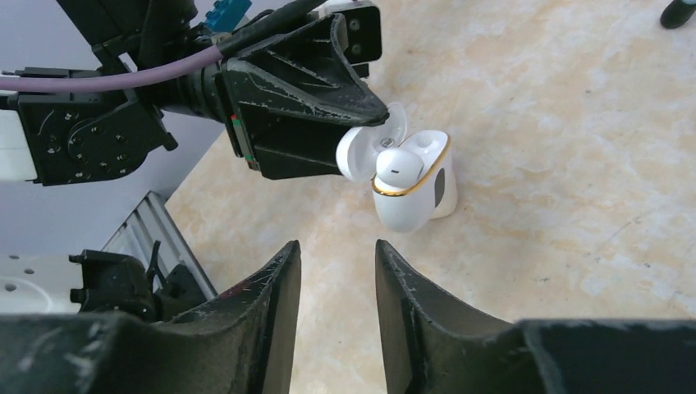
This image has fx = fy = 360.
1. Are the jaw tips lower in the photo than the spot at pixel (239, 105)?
yes
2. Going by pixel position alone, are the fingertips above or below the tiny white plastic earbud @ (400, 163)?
below
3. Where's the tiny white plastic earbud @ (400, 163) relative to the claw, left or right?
right
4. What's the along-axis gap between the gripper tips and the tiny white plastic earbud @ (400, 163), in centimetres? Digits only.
1.9
